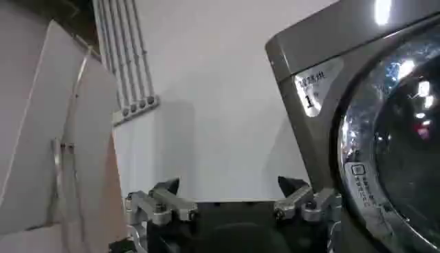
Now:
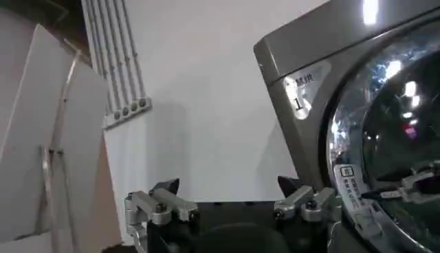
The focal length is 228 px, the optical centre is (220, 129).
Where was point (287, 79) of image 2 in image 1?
[298, 76]
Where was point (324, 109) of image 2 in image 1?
[336, 108]
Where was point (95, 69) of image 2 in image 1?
[105, 66]
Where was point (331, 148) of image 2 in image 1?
[342, 147]
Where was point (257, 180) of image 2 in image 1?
[264, 179]
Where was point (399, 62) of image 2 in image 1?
[413, 60]
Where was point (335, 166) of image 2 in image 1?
[346, 164]
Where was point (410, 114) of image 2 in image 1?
[423, 114]
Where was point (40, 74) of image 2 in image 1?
[53, 70]
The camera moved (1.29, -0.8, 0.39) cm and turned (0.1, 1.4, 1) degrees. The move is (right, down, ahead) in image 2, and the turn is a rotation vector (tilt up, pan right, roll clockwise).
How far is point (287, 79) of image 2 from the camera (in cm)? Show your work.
Match in image 1: (298, 76)
Lens distortion: small
With the camera's turn undone = (298, 76) rotated by (-0.1, -1.4, -1) degrees = (291, 76)
Shift in x = 291 - 287 = 4 px, too small to triangulate
Estimated depth ≈ 60.7 cm
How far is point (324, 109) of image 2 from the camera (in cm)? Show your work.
Match in image 1: (336, 108)
Lens distortion: small
With the camera's turn undone = (336, 108) rotated by (-0.1, -1.4, -1) degrees = (329, 107)
Shift in x = 329 - 324 = 5 px, too small to triangulate
Estimated depth ≈ 56.2 cm
